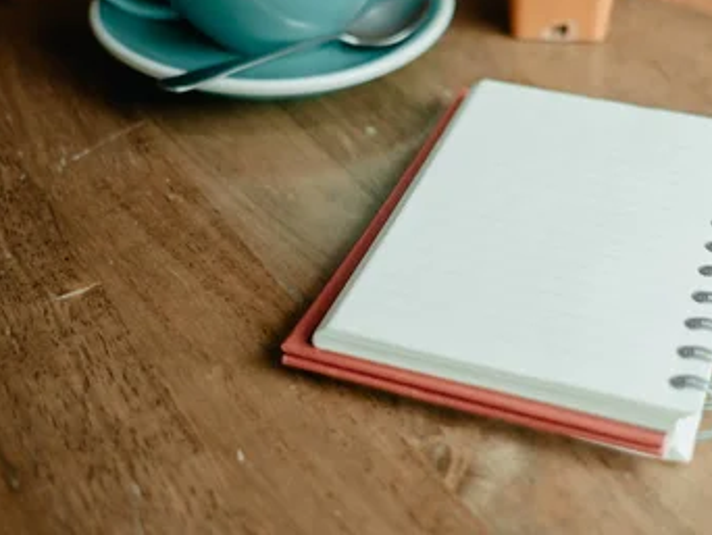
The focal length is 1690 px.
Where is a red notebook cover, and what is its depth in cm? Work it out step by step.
Location: (444, 386)
Opposite edges: (332, 282), (660, 452)
Apparent span = sqrt((660 - 332)^2 + (452 - 282)^2) = 369 px
Physical span: about 11.5 cm
Depth = focal length * physical span / apparent span = 1690 * 11.5 / 369 = 52.7 cm
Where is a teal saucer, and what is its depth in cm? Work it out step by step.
Location: (286, 71)
Opposite edges: (103, 46), (448, 26)
Apparent span = sqrt((448 - 103)^2 + (46 - 26)^2) = 346 px
Physical span: about 13.7 cm
Depth = focal length * physical span / apparent span = 1690 * 13.7 / 346 = 66.9 cm
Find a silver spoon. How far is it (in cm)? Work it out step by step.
Location: (357, 34)
Opposite edges: (163, 88), (431, 7)
Apparent span = sqrt((431 - 163)^2 + (88 - 7)^2) = 280 px
Physical span: about 11.5 cm
Depth = focal length * physical span / apparent span = 1690 * 11.5 / 280 = 69.4 cm
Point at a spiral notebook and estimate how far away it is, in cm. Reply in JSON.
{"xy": [563, 269], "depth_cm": 56.0}
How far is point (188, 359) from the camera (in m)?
0.55
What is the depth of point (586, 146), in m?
0.61
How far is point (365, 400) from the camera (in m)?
0.53
